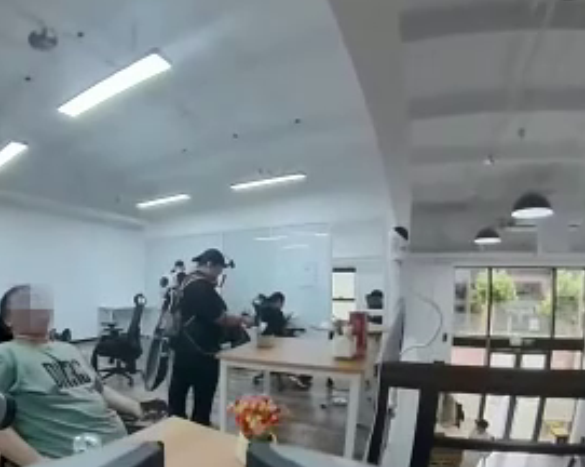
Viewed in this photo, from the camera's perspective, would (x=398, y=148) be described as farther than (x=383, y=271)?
No

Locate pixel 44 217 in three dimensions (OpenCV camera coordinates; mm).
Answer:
(-4338, -445, 4729)

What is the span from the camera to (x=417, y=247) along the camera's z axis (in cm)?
675.1

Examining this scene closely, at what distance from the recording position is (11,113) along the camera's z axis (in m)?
3.27

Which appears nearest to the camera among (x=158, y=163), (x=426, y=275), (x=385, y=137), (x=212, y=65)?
(x=385, y=137)

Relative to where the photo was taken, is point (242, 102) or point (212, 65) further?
point (242, 102)

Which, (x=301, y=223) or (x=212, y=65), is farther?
(x=301, y=223)

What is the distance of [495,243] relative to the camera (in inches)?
253.43

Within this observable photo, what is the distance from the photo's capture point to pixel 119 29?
2621 millimetres

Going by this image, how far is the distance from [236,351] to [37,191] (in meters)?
4.78

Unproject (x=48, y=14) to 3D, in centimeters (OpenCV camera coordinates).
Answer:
(-197.5, -207.5, 215.0)

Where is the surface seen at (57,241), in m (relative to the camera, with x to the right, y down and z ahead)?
(-4.225, 0.008, 4.925)

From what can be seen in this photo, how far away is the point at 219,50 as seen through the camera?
3214 millimetres

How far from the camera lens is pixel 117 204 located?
6.03m

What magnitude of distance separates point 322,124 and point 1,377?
490.1 centimetres

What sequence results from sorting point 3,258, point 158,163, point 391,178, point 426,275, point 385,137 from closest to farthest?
point 385,137, point 391,178, point 3,258, point 158,163, point 426,275

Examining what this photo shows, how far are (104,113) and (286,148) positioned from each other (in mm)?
2926

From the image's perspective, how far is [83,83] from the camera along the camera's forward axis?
10.503 feet

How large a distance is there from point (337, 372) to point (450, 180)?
5.34 m

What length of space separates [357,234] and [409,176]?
289.0 cm

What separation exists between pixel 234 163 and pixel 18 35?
396.2 centimetres

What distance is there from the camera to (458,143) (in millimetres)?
4953

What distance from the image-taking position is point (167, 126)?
179.43 inches
